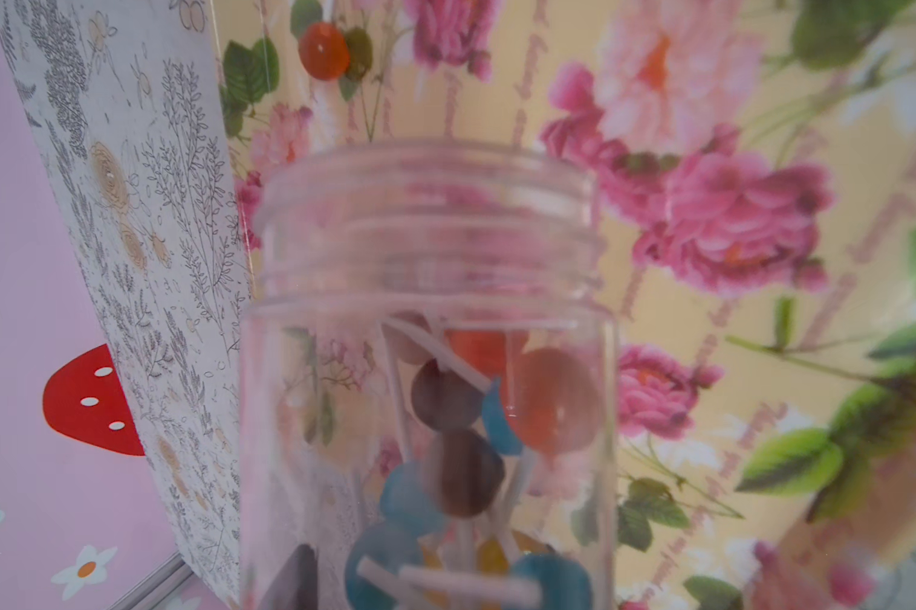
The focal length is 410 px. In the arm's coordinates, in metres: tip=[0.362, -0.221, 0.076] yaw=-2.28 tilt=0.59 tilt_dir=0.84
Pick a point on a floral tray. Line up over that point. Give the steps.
Floral tray: at (804, 389)
Where the gripper would land: (525, 415)
Error right in the image ~ 0.064 m
Error up in the image ~ 0.033 m
Image right, in the arm's axes = (cos(yaw), sin(yaw)) = (cos(-2.28), sin(-2.28)) = (-0.651, -0.759)
Image up, in the arm's axes = (-sin(yaw), cos(yaw)) = (0.759, -0.651)
Move = error right * image right + error up * image up = 0.064 * (-0.651, -0.759) + 0.033 * (0.759, -0.651) = (-0.017, -0.070) m
Target = tip + move = (0.362, -0.221) + (-0.017, -0.070) = (0.345, -0.291) m
Distance to move = sqrt((-0.017)**2 + (-0.070)**2) = 0.072 m
Lined up already (within 0.02 m)? 0.072 >= 0.02, so no
